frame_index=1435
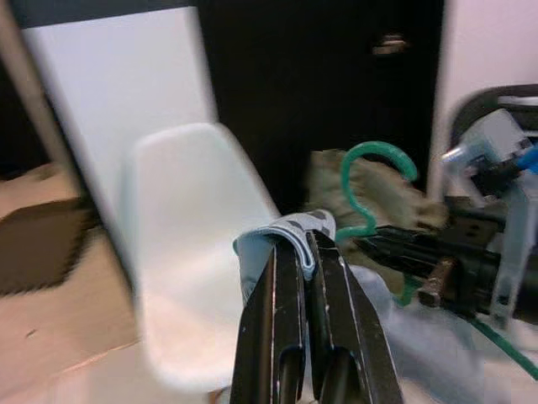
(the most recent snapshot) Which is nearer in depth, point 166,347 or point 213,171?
point 166,347

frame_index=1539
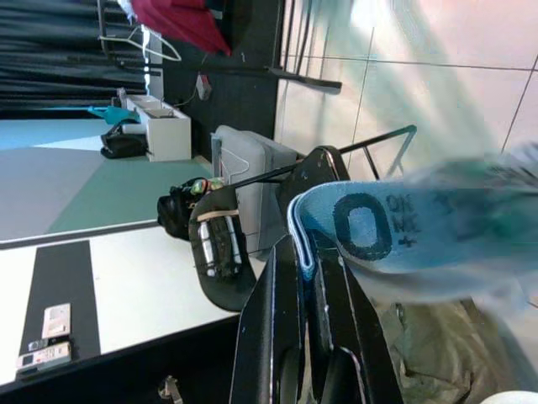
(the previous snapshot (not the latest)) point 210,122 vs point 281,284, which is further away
point 210,122

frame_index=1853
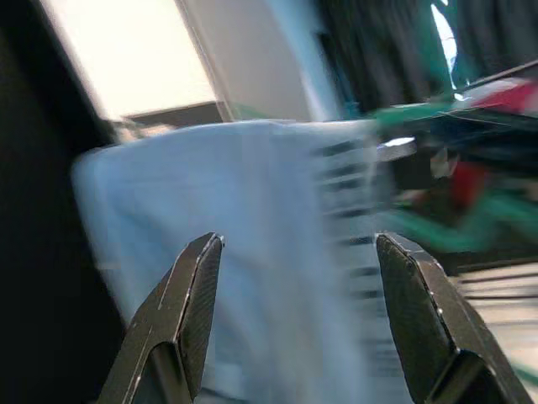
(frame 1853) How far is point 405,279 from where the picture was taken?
about 0.086 m

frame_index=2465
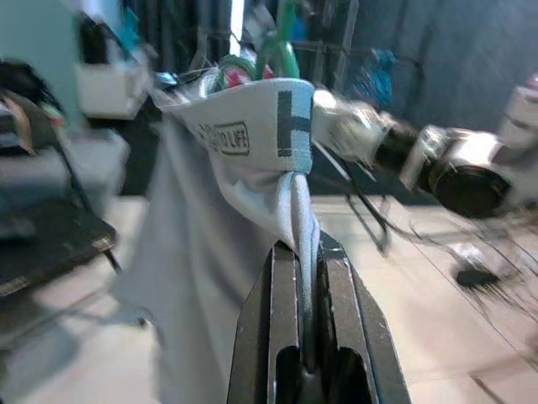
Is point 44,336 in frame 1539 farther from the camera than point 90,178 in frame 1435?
yes

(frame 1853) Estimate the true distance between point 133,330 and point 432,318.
about 0.063 m

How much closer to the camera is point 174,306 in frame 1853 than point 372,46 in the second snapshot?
1.219 m

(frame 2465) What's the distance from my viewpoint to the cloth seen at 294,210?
about 0.095 m

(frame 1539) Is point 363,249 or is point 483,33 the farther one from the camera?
point 483,33

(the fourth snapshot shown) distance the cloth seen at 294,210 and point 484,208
about 0.336 m

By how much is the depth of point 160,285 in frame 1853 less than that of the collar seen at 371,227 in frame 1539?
0.047 m

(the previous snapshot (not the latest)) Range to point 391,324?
about 0.094 m

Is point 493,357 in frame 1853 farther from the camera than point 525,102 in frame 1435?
no

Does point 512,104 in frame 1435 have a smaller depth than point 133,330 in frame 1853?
no

